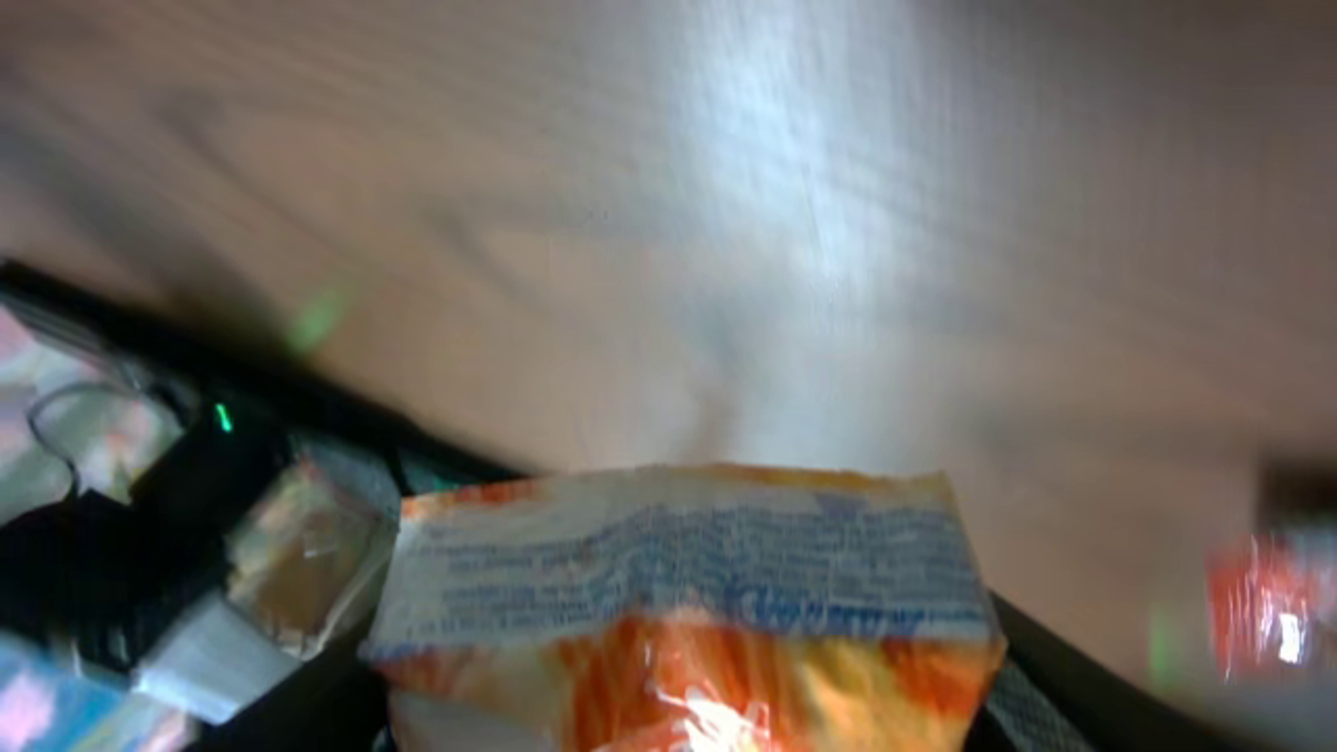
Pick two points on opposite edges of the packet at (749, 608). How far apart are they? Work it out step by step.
True size ≈ 6.2 cm
Opposite edges: (381, 608), (991, 608)
Size in pixels = 991 - 381 = 610 px
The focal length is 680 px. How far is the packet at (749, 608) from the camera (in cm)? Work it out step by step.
Depth = focal length * true size / size in pixels = 680 * 6.2 / 610 = 6.9 cm
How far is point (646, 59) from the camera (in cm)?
16.1
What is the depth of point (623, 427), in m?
0.292
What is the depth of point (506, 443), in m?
0.348
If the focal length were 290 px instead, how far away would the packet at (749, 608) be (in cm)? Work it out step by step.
Depth = focal length * true size / size in pixels = 290 * 6.2 / 610 = 2.9 cm
